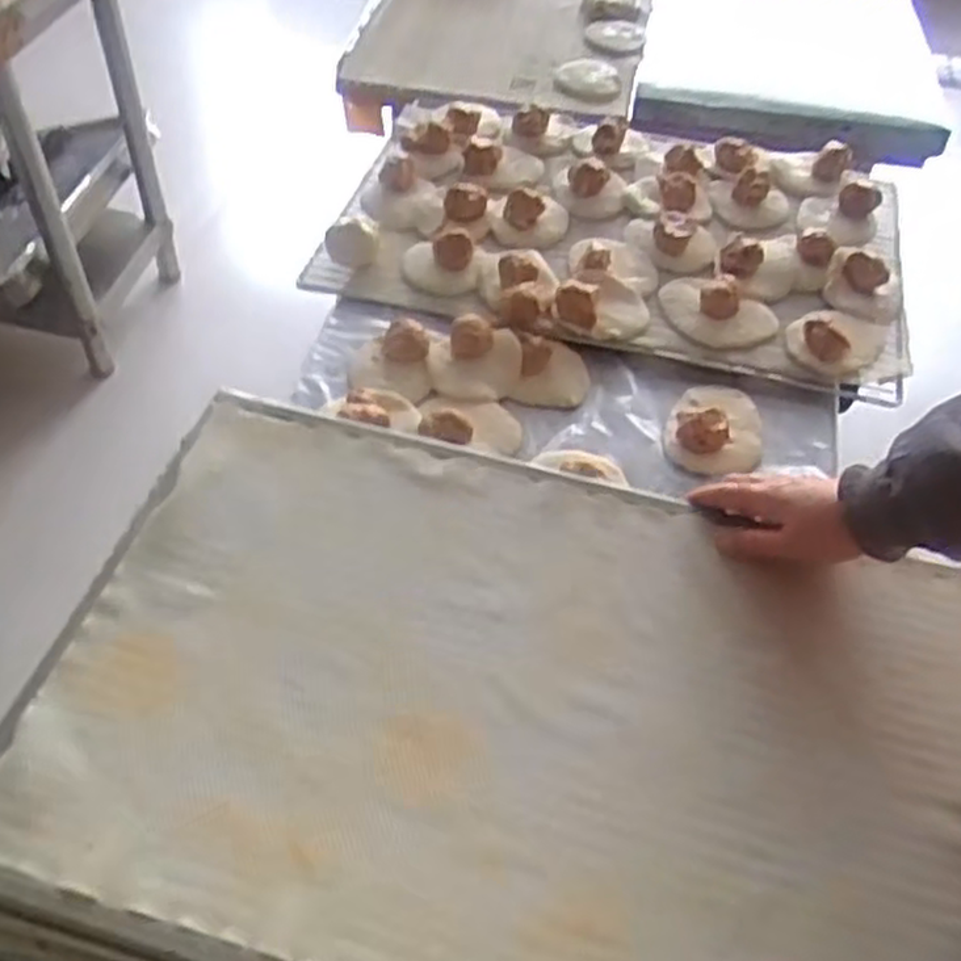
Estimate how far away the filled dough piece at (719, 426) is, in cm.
84.2
